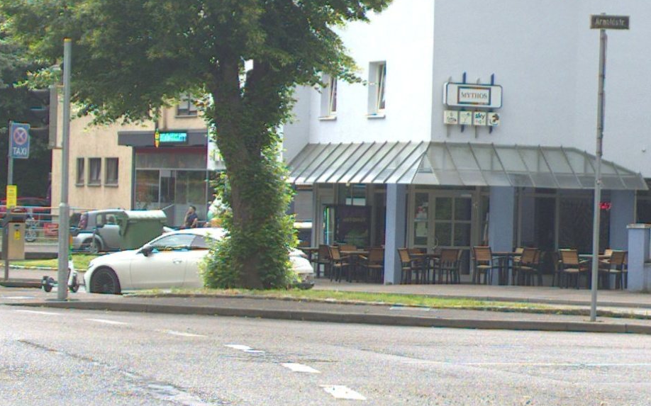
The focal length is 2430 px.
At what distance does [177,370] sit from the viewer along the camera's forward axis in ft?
70.4

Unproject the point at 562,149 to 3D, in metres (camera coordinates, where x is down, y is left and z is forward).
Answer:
(-1.28, -5.64, 57.87)

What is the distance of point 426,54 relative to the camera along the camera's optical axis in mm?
58125

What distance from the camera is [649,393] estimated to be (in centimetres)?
2072

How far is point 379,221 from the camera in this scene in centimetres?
6372

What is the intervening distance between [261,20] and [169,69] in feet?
6.98

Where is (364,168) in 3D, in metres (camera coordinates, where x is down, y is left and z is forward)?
(-0.85, -0.97, 59.78)

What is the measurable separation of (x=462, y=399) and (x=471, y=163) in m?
37.6

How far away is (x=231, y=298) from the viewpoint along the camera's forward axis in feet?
121

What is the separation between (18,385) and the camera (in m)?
19.3

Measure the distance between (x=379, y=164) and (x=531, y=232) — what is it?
3.98m

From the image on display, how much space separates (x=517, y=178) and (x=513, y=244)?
5.10 feet

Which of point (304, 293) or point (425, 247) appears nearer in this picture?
point (304, 293)

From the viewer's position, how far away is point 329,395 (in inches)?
757

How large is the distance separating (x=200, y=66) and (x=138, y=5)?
158cm

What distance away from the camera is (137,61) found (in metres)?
39.7

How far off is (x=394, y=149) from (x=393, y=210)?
16.5ft

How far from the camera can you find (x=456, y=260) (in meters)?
61.8

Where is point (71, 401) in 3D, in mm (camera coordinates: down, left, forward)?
(1465, 1881, 18084)
